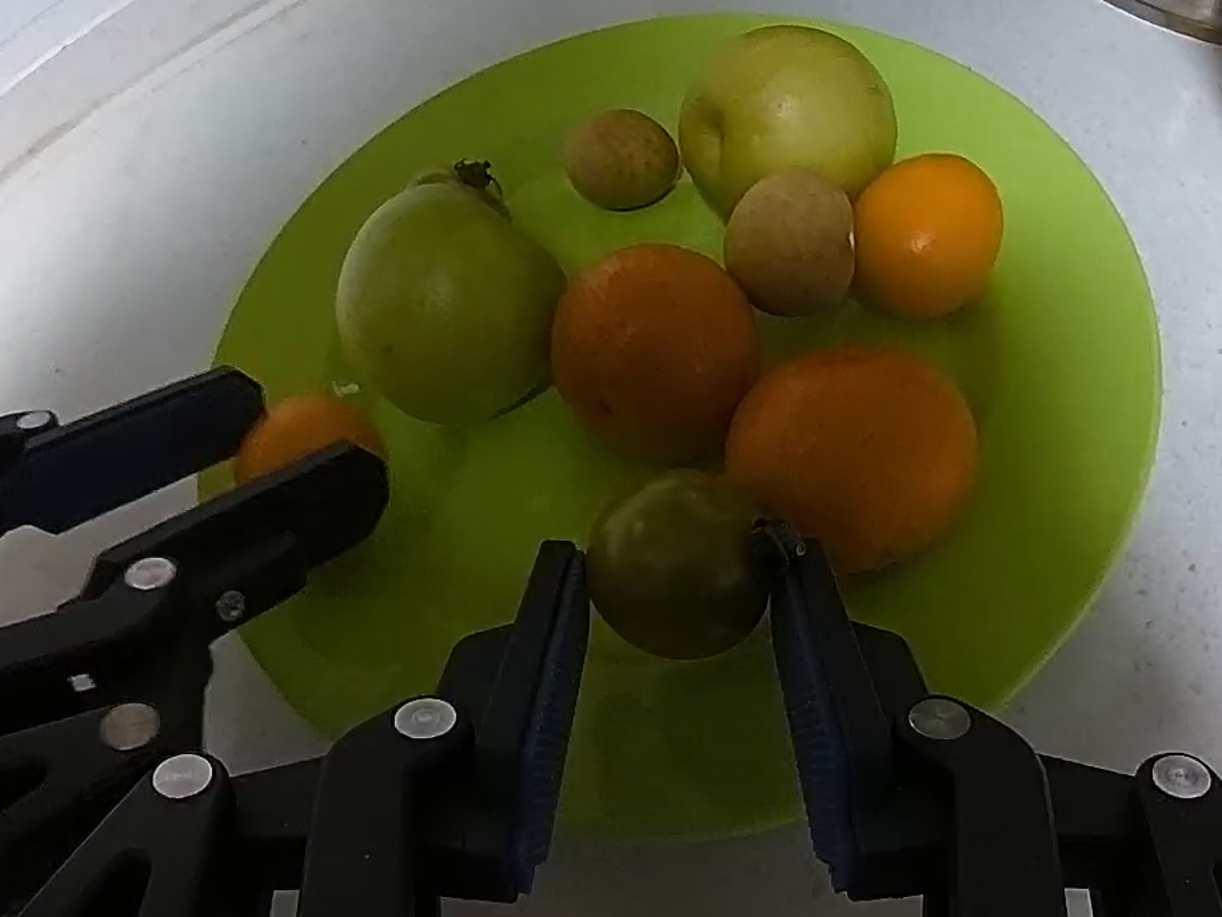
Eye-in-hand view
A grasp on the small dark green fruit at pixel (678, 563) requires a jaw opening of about 2.5 cm.
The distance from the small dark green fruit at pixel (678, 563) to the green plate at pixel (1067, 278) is 10.9 cm.
